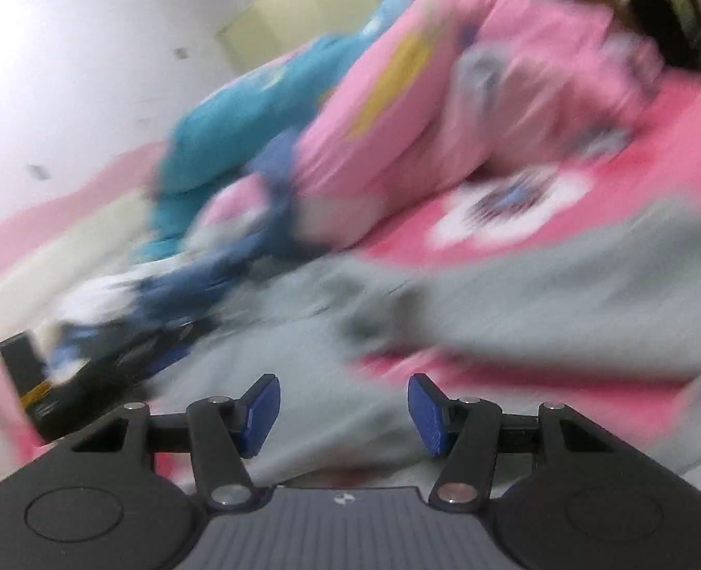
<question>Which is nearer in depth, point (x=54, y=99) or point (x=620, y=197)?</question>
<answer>point (x=620, y=197)</answer>
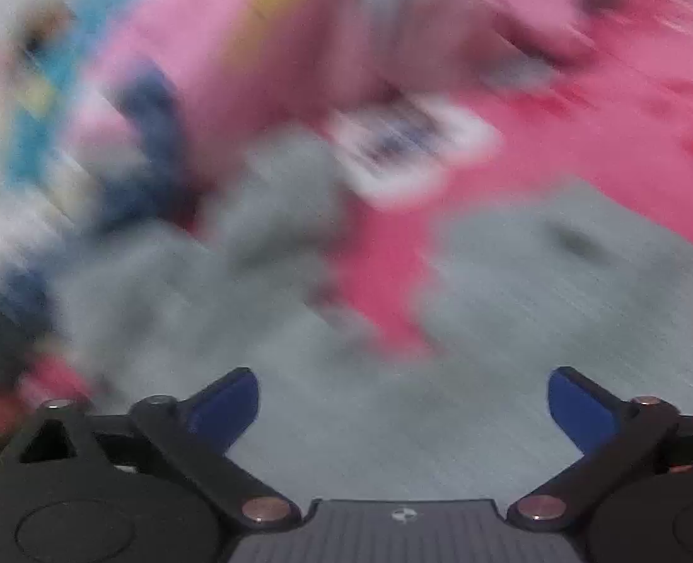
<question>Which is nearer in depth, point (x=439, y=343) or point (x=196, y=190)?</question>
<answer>point (x=439, y=343)</answer>
